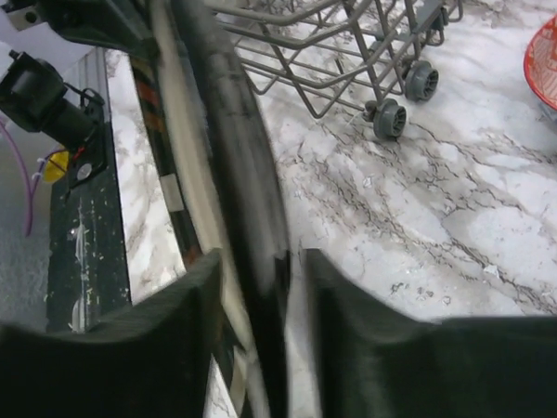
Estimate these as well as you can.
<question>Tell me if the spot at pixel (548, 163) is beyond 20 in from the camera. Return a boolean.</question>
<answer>false</answer>
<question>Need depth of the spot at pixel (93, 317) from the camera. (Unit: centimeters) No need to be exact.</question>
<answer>41 cm</answer>
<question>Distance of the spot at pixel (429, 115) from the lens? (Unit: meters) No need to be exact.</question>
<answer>0.33 m</answer>
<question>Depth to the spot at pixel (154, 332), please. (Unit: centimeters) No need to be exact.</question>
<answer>7 cm</answer>
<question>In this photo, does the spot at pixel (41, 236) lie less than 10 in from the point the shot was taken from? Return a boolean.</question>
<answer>false</answer>
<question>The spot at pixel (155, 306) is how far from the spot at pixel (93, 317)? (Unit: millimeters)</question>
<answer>379 mm</answer>
